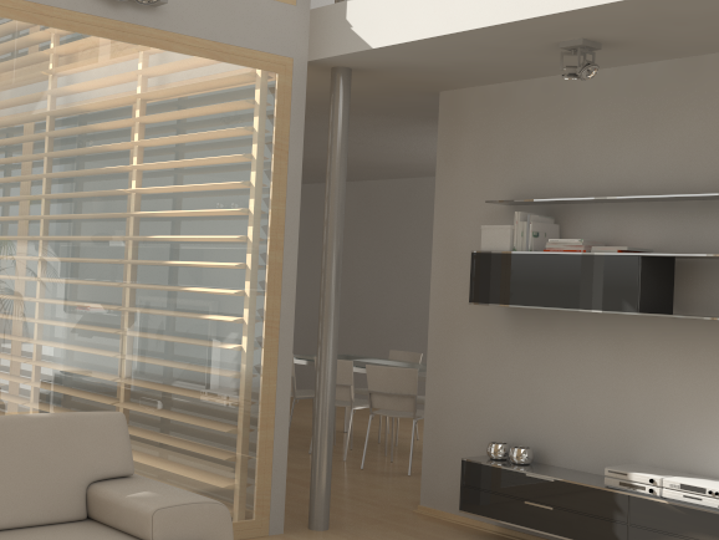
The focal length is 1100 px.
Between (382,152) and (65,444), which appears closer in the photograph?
(65,444)

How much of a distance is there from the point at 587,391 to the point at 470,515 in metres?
1.20

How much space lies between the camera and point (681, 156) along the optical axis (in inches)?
223

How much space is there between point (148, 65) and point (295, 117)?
0.95m

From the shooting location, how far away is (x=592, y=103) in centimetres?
612

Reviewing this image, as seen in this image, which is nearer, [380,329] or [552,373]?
[552,373]

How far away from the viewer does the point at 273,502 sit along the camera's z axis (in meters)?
6.27

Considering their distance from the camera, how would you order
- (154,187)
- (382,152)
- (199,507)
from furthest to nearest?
(382,152), (154,187), (199,507)

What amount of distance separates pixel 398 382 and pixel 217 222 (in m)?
2.91

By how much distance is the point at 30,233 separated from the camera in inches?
210

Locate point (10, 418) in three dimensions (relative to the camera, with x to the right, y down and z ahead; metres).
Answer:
(-1.39, 0.59, 4.49)

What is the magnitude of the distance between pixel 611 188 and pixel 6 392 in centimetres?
328

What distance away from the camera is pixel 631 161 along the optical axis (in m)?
5.90

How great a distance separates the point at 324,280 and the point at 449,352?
39.8 inches

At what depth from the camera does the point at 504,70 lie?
6276mm

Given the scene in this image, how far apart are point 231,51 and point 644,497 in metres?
3.18

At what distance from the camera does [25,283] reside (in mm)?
5332

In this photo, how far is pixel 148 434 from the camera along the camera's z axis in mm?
5768

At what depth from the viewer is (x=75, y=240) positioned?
18.0ft

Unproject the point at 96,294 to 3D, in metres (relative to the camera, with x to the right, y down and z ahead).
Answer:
(-1.30, 0.12, 5.56)

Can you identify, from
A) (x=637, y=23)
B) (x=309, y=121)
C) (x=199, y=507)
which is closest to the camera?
(x=199, y=507)

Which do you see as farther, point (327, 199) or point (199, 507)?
point (327, 199)

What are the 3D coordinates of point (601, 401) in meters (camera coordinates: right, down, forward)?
(1.32, 0.72, 5.98)
